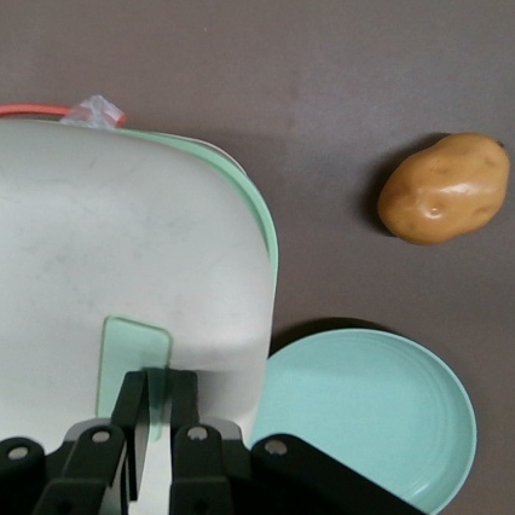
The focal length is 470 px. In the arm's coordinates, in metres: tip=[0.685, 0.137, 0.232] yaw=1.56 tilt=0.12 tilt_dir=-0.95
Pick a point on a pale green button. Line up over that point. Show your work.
Pale green button: pixel (134, 356)
Going straight down, the gripper lands at: (164, 385)
Offset right in the picture ≈ -0.009 m
Offset up in the picture ≈ 0.010 m
Picture right, in the arm's axes = (cos(yaw), sin(yaw)) = (cos(1.56), sin(1.56)) = (0.011, 1.000)
Picture up, in the arm's axes = (-sin(yaw), cos(yaw)) = (-1.000, 0.011)
Move = offset right · picture right + offset up · picture up = -0.009 · (0.011, 1.000) + 0.010 · (-1.000, 0.011) = (-0.010, -0.009) m
New position = tip + move = (0.685, 0.137) + (-0.010, -0.009) = (0.675, 0.128) m
Length of the move = √((-0.010)² + (-0.009)²) = 0.013 m
Lined up to begin with (within 0.02 m)? 0.013 < 0.02, so yes
